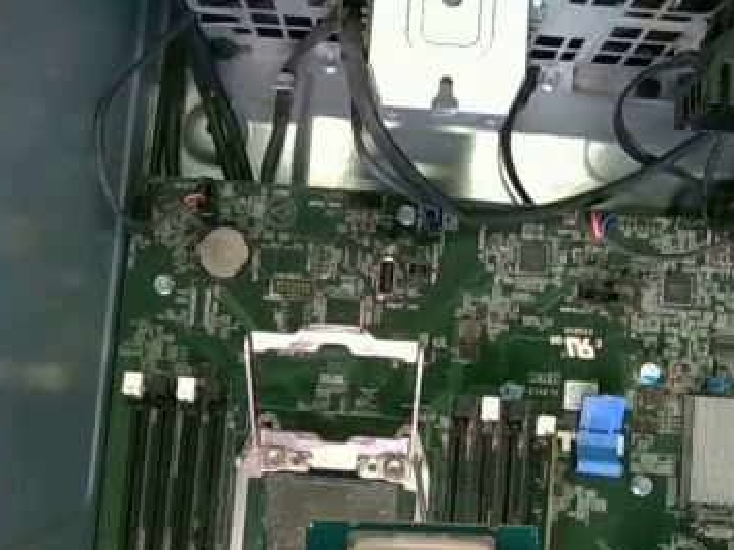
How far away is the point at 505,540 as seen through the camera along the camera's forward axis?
15.7 cm

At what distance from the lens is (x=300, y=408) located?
0.323 metres

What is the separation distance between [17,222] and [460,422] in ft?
0.570

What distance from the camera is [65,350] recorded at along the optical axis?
0.918ft

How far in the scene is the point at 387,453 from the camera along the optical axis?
314 mm

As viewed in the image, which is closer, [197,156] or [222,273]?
[222,273]

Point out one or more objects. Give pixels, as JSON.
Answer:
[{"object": "cpu cover", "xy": [331, 342]}]

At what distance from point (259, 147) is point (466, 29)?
12.6 centimetres

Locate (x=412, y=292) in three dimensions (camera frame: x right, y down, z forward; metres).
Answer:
(0.018, 0.007, 0.327)

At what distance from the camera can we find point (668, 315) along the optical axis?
0.324 metres

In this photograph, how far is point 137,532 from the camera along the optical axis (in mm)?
316

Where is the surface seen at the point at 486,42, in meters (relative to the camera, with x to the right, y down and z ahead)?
(0.037, -0.071, 0.254)

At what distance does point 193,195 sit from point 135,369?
0.073 metres

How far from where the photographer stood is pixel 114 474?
1.050ft

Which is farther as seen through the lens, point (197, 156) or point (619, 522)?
point (197, 156)

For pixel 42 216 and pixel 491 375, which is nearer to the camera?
pixel 42 216

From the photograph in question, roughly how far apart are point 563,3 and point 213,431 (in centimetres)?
20.4

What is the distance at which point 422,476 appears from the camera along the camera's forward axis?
1.040 ft
